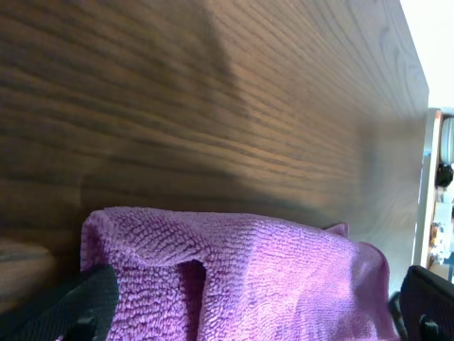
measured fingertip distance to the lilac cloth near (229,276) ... 2.5 cm.
